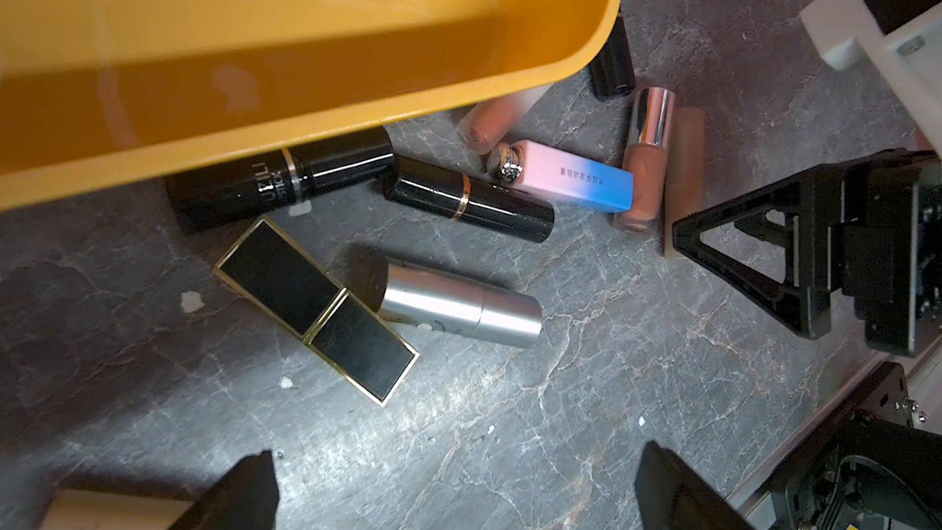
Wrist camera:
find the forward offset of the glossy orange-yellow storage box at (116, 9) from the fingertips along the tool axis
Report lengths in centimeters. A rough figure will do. 10 cm
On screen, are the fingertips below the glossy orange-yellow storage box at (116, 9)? Yes
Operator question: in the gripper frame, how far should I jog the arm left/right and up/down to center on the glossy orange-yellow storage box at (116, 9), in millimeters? Left: 112 mm, then up: 82 mm
